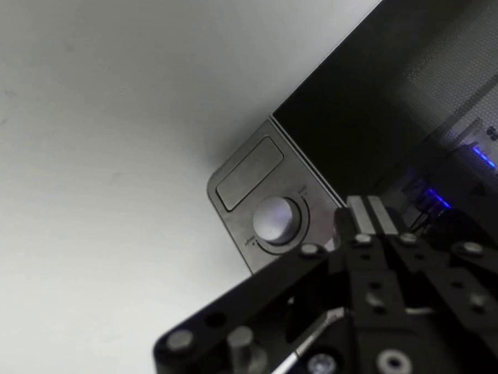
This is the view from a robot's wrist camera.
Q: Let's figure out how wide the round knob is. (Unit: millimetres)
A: about 31 mm
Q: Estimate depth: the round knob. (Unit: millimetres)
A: about 243 mm
